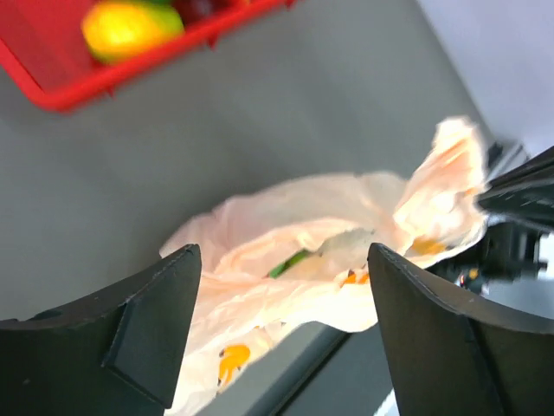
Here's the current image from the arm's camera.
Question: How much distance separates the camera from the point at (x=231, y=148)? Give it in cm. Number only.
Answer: 45.1

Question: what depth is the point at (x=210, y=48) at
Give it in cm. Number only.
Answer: 45.1

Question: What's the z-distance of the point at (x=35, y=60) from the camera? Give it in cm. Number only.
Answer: 36.6

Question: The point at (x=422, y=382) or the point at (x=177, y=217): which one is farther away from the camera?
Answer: point at (x=177, y=217)

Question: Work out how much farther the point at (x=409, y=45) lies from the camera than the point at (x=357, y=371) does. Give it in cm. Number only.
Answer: 9.9

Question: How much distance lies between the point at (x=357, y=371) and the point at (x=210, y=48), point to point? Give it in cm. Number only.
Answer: 50.4

